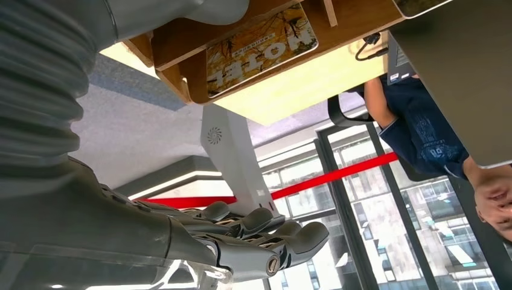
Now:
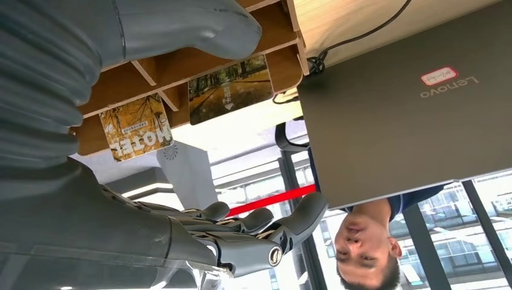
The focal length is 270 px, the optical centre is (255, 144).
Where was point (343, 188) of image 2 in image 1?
[502, 139]
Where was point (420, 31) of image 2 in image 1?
out of view
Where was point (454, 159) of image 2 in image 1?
out of view
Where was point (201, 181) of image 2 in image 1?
[247, 164]
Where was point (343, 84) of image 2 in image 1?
[461, 20]
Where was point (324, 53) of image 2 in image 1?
out of view
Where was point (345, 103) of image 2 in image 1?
[470, 40]
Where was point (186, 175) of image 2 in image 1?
[232, 158]
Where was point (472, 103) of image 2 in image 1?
out of view
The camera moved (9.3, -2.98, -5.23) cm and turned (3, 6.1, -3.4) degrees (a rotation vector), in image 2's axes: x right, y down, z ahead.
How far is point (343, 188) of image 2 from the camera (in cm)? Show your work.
Same point in image 1: (502, 139)
Lens distortion: small
With the camera's turn undone = (502, 139) rotated by (-3, -6.1, 3.4) degrees = (454, 166)
Disparity in x = 454 − 343 = 111 px
Pixels from centre = 454 − 255 = 199 px
Depth = (focal length × move right − pixels from centre × move ahead) / disparity = (270 × 9.3 − 199 × (-5.23)) / 111 = (2511 − (-1040.77)) / 111 = 3551.77 / 111 = 32.0 cm
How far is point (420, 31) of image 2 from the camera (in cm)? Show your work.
Same point in image 1: out of view, so can't triangulate
Depth ≈ 41.8 cm
